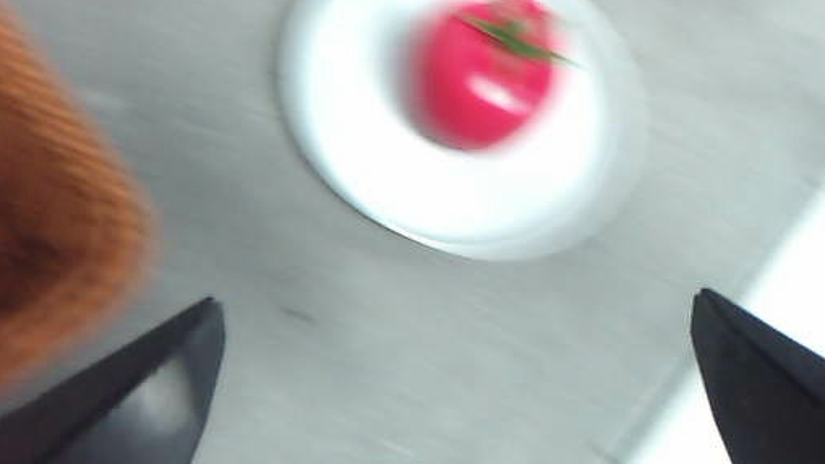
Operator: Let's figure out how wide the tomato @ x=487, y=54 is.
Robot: Approx. 74 millimeters
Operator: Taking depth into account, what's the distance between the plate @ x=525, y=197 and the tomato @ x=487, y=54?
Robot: Approx. 83 millimeters
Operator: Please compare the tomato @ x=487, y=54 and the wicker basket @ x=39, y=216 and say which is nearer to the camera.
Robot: The wicker basket
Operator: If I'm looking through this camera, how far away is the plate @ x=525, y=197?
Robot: Approx. 385 millimeters
